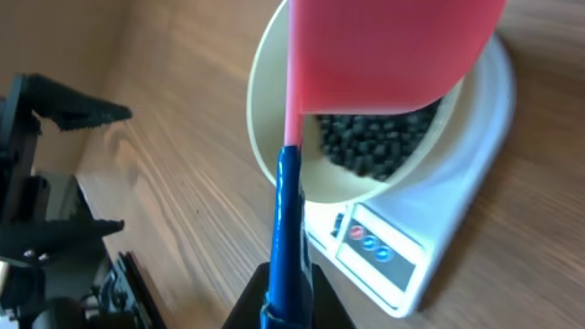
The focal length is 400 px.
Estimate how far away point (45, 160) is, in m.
0.932
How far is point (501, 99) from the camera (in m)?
0.255
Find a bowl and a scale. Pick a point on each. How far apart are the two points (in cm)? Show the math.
Bowl: pixel (333, 184), depth ≈ 28.4 cm
Scale: pixel (382, 236), depth ≈ 30.1 cm
Offset in the image plane ≈ 5.7 cm
Depth offset = 30.1 - 28.4 = 1.7 cm
Straight-line distance = sqrt(offset in the image plane^2 + depth offset^2) = sqrt(5.7^2 + 1.7^2) = 5.9 cm
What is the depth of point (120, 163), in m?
0.769
